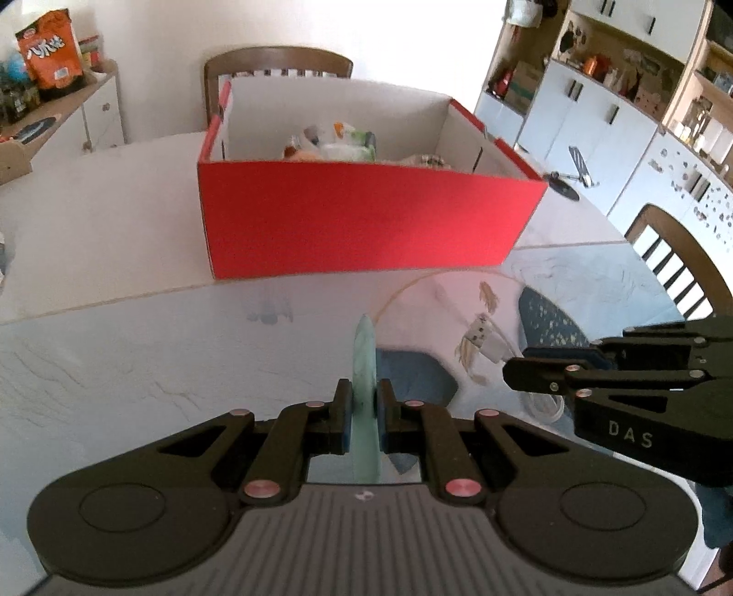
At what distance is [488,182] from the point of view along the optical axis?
0.777 feet

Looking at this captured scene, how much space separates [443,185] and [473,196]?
0.032m

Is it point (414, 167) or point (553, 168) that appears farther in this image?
point (553, 168)

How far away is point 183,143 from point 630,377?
0.524m

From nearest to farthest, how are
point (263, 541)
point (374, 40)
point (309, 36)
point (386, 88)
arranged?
point (263, 541) → point (386, 88) → point (309, 36) → point (374, 40)

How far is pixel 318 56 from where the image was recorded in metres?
0.832

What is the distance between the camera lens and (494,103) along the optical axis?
7.848 ft

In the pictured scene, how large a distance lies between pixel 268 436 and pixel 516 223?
0.286 metres

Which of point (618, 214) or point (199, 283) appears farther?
point (618, 214)

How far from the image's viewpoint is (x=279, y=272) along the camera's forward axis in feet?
0.888

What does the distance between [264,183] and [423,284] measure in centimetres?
16.3

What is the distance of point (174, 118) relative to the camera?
0.862 m

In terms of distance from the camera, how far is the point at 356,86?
33.9cm

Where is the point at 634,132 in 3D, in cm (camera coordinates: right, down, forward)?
(161.6, -103.0, 136.0)

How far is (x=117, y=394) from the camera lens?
0.605 ft

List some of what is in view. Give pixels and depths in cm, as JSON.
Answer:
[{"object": "phone stand", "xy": [565, 188], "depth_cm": 52.8}, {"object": "pale table", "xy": [101, 239], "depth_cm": 26.4}, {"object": "red cardboard box", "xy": [367, 225], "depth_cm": 25.0}]

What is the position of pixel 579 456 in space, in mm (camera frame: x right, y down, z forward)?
(49, 35, 61)

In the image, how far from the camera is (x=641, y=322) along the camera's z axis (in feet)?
1.116
